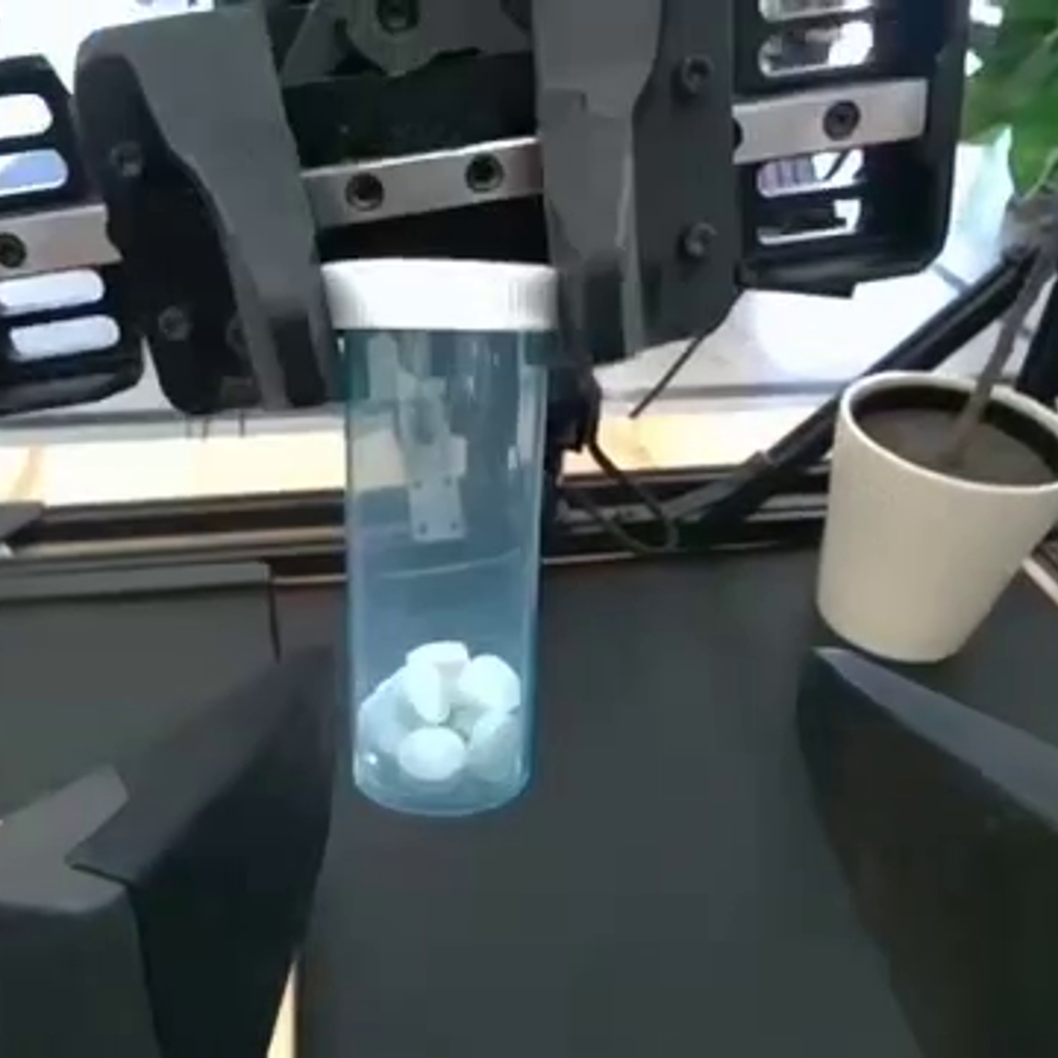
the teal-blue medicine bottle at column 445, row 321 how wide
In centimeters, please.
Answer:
Approximately 2.2 cm.
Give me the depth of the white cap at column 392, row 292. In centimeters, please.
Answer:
The white cap at column 392, row 292 sits about 9.9 cm away.
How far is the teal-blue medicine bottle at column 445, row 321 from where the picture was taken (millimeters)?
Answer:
99 mm.
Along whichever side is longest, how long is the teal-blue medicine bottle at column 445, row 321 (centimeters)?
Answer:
About 6.2 cm.
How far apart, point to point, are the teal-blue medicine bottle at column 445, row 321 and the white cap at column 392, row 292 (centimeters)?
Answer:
About 0.6 cm, straight-line.
